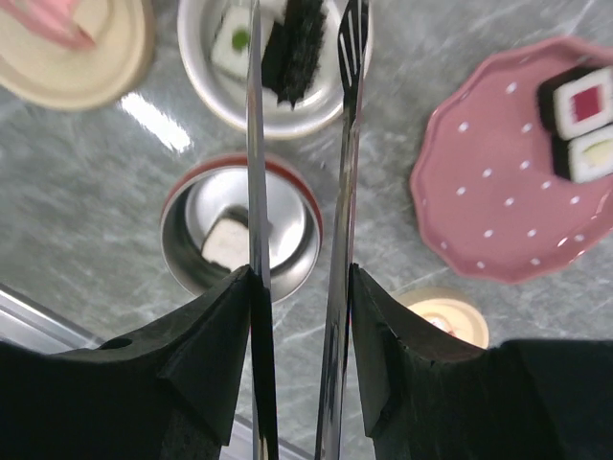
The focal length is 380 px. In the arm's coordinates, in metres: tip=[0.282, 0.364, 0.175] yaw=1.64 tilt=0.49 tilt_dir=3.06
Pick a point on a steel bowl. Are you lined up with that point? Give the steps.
Steel bowl: pixel (212, 192)
Spot straight below the gripper: (293, 191)
Error right in the image: about -0.063 m
Error up in the image: about -0.012 m
Image right, in the arm's axes = (cos(yaw), sin(yaw)) = (cos(1.64), sin(1.64)) = (-0.069, 0.998)
Image up, in the arm's axes = (-sin(yaw), cos(yaw)) = (-0.998, -0.069)
Move = error right * image right + error up * image up = -0.063 * (-0.069, 0.998) + (-0.012) * (-0.998, -0.069) = (0.016, -0.062) m
Goal = tip + move = (0.282, 0.364) + (0.016, -0.062) = (0.298, 0.302) m
Length of the move = sqrt(0.016^2 + (-0.062)^2) = 0.064 m
Lined up (within 0.02 m)? 0.064 >= 0.02, so no
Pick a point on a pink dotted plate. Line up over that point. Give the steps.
Pink dotted plate: pixel (503, 219)
Spot straight below the gripper: (293, 191)
Error right in the image: about 0.181 m
Error up in the image: about -0.043 m
Image right, in the arm's axes = (cos(yaw), sin(yaw)) = (cos(1.64), sin(1.64)) = (-0.069, 0.998)
Image up, in the arm's axes = (-sin(yaw), cos(yaw)) = (-0.998, -0.069)
Move = error right * image right + error up * image up = 0.181 * (-0.069, 0.998) + (-0.043) * (-0.998, -0.069) = (0.030, 0.184) m
Goal = tip + move = (0.282, 0.364) + (0.030, 0.184) = (0.312, 0.548) m
Length of the move = sqrt(0.030^2 + 0.184^2) = 0.186 m
Lined up before the move (within 0.02 m)? 0.186 >= 0.02, so no
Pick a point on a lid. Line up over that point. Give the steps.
Lid: pixel (445, 307)
Spot straight below the gripper: (293, 191)
Error right in the image: about 0.139 m
Error up in the image: about -0.126 m
Image right, in the arm's axes = (cos(yaw), sin(yaw)) = (cos(1.64), sin(1.64)) = (-0.069, 0.998)
Image up, in the arm's axes = (-sin(yaw), cos(yaw)) = (-0.998, -0.069)
Move = error right * image right + error up * image up = 0.139 * (-0.069, 0.998) + (-0.126) * (-0.998, -0.069) = (0.116, 0.147) m
Goal = tip + move = (0.282, 0.364) + (0.116, 0.147) = (0.398, 0.511) m
Length of the move = sqrt(0.116^2 + 0.147^2) = 0.187 m
Lined up before the move (within 0.02 m)? 0.187 >= 0.02, so no
